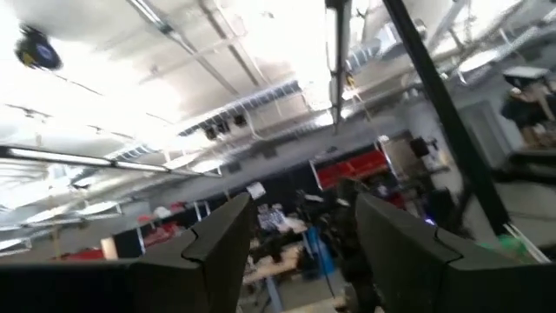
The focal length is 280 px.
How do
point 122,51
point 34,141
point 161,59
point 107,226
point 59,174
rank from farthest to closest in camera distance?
1. point 107,226
2. point 59,174
3. point 34,141
4. point 161,59
5. point 122,51

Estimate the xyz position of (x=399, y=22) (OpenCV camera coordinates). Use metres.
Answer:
(0.337, -0.389, 0.792)

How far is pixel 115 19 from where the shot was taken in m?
2.300

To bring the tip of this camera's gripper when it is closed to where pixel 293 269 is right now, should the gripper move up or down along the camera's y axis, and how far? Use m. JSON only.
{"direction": "down", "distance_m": 0.779}

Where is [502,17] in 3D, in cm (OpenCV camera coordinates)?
(305.7, -194.5, 383.4)

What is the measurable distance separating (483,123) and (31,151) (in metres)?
6.008

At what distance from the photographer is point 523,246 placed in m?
0.527

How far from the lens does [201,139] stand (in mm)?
4753

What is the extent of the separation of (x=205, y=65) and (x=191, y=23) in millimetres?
619

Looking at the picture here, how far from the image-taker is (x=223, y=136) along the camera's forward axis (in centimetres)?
481.4

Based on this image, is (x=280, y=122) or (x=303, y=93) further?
(x=280, y=122)

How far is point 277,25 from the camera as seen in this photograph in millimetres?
2899

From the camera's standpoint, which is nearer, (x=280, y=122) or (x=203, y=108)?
(x=203, y=108)

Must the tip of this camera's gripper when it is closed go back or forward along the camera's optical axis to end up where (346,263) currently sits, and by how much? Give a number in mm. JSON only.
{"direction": "forward", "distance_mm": 604}

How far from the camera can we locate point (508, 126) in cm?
429.8

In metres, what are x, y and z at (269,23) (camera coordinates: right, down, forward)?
(-0.109, -1.373, 2.846)

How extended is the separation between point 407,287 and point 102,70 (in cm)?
334.7

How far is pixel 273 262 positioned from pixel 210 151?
328.4 centimetres

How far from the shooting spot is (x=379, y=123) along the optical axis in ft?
15.932

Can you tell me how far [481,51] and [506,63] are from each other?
42.9cm

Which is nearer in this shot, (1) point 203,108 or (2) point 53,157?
(2) point 53,157

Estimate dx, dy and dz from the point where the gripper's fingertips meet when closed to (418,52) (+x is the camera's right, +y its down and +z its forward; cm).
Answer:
(36.5, -30.9, 65.0)

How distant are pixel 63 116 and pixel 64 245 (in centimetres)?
299.6

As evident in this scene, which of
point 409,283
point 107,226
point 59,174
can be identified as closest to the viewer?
point 409,283

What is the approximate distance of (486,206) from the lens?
2.241 ft

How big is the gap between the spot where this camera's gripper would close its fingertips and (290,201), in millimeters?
4517

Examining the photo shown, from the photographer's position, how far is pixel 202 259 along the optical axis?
61mm
